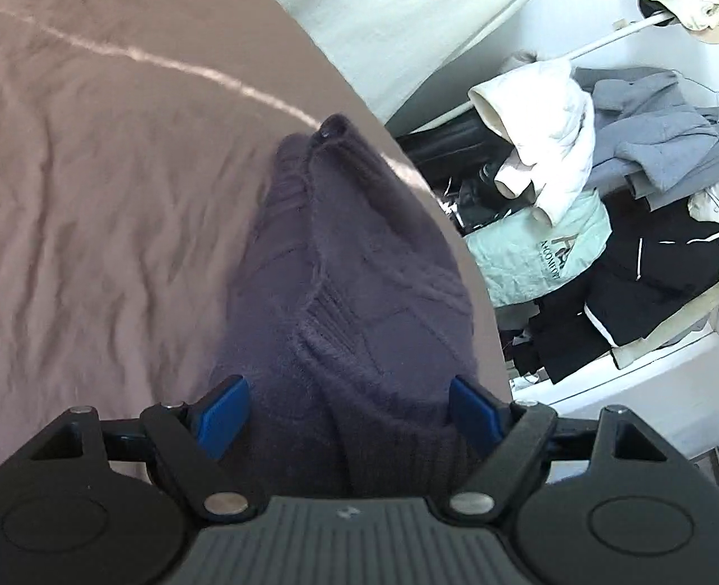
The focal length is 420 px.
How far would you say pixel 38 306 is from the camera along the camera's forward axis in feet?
0.516

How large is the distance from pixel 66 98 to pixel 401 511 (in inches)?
11.38

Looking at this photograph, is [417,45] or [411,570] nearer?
[411,570]

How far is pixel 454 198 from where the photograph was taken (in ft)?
4.625

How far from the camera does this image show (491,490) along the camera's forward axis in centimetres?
6.6

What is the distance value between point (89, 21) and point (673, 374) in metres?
3.663

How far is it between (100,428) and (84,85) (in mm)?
253

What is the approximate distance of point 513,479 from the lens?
0.069 metres

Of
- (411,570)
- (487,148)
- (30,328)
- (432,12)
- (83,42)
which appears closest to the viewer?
(411,570)

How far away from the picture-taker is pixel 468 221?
4.673ft

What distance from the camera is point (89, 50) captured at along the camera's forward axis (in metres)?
0.224

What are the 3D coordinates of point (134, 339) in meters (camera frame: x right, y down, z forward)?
(-0.119, 0.024, 0.198)

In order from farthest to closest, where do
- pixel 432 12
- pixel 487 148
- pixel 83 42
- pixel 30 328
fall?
pixel 487 148 → pixel 432 12 → pixel 83 42 → pixel 30 328

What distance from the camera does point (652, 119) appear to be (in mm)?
1067

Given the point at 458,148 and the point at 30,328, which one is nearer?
the point at 30,328

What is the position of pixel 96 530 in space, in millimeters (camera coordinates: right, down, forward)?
(-41, 37, 48)

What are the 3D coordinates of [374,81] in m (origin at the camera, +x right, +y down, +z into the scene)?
(0.044, -0.565, 1.020)

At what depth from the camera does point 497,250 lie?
1413 mm

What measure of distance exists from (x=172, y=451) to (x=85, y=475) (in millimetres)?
20

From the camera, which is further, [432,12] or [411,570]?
[432,12]

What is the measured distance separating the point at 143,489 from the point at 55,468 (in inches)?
0.82

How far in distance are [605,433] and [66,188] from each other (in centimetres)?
26.2

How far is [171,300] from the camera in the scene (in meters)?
0.227
